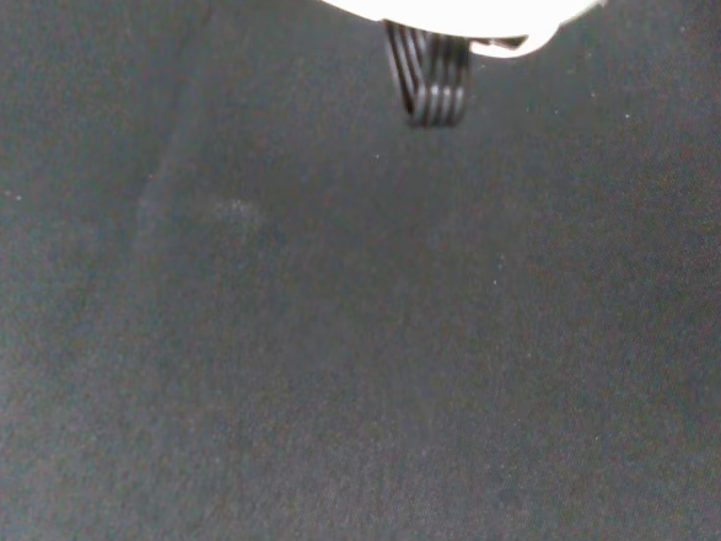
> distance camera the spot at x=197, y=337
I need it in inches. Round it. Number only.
9
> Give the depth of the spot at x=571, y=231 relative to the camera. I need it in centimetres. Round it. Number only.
20
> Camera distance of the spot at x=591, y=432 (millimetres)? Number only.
191
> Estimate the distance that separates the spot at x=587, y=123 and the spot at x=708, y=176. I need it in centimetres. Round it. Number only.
3
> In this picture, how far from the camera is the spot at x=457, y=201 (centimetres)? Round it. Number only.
21
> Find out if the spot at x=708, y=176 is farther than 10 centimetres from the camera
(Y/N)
Y.
